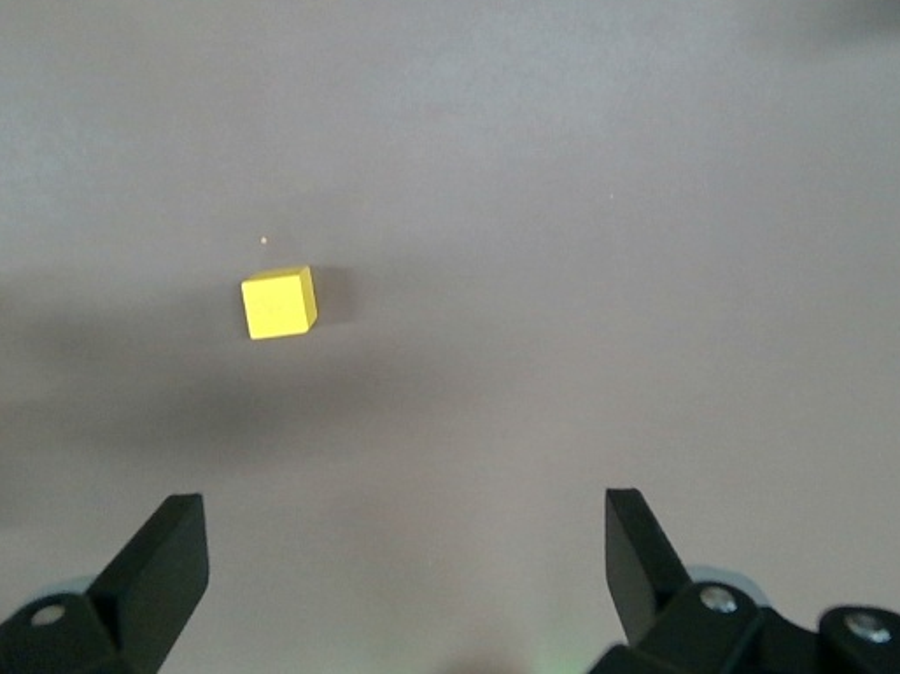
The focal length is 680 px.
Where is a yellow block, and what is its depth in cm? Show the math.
Position in the image: (281, 307)
Edges: (274, 270), (285, 335)
Size in pixels = sqrt((285 - 274)^2 + (335 - 270)^2) = 66 px
Physical size: about 5.5 cm
Distance = focal length * physical size / size in pixels = 680 * 5.5 / 66 = 56.7 cm
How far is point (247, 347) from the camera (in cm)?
61.8
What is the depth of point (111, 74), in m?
0.578
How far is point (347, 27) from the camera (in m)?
0.575
